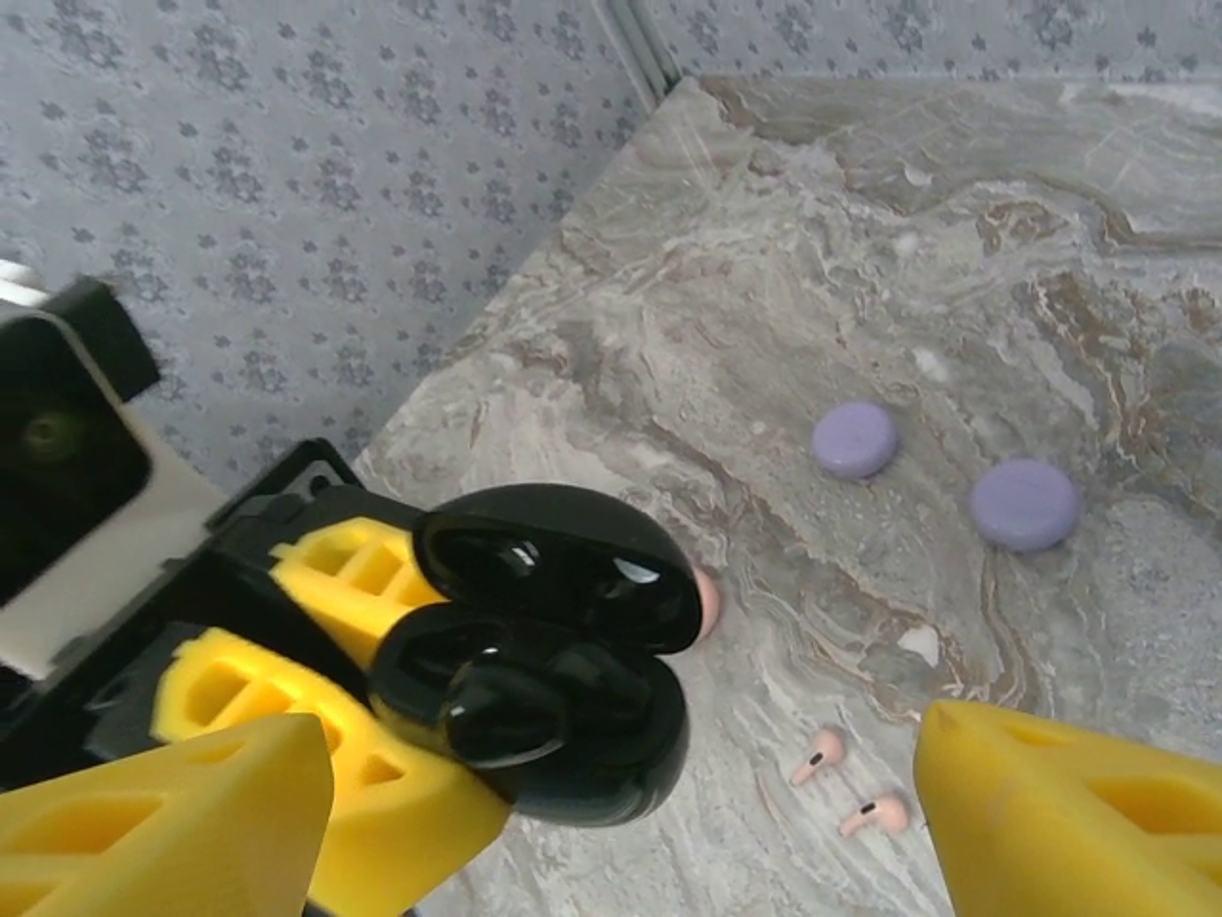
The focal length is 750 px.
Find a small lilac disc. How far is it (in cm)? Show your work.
Location: (1024, 501)
Endpoints: (1026, 459), (1026, 551)
Size in pixels = 551 - 459 = 92 px
Physical size ≈ 4.8 cm
Distance = focal length × physical size / size in pixels = 750 × 4.8 / 92 = 39.1 cm
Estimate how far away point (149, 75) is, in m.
0.567
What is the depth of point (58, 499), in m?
0.157
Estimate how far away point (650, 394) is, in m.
0.572
